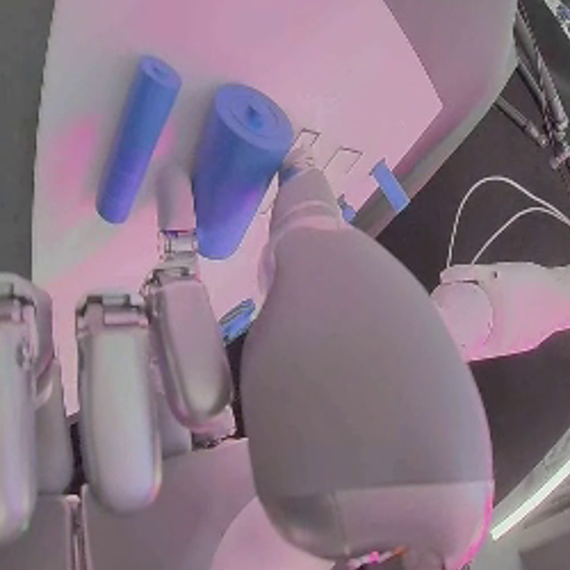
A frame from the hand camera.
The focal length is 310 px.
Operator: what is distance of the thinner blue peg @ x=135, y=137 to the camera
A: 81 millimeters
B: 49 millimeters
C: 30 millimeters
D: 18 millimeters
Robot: A
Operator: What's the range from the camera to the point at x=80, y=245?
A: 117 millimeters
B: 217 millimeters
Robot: A
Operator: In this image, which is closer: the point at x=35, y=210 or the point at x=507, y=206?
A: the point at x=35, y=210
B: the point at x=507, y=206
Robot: A
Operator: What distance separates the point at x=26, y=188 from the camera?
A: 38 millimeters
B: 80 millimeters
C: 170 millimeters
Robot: B
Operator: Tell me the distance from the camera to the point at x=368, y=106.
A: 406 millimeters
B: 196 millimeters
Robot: B
